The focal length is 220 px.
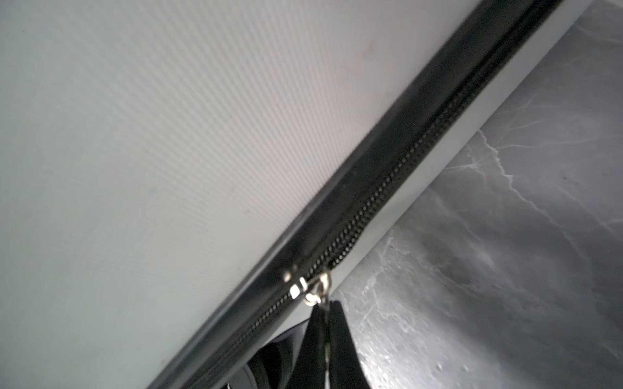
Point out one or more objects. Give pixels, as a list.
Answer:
- black zipper [370,216]

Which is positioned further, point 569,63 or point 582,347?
point 569,63

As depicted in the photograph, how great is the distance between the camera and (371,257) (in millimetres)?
172

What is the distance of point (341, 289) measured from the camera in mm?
177

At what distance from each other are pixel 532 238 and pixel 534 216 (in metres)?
0.013

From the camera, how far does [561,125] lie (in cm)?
13.6

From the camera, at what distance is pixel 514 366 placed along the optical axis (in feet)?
0.387

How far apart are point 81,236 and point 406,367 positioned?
17.3cm

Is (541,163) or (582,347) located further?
(541,163)

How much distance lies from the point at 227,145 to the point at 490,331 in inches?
6.54

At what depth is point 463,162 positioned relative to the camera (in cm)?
15.9

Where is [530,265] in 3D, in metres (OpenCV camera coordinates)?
(0.118, 0.042, 0.125)

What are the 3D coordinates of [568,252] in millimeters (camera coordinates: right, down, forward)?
(133, 33, 119)

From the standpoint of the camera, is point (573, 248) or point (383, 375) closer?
point (573, 248)

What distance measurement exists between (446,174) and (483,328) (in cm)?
9.3

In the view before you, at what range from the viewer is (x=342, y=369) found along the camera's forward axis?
0.052 m

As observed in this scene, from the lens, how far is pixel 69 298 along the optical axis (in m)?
0.046

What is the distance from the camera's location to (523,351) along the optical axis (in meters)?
0.118
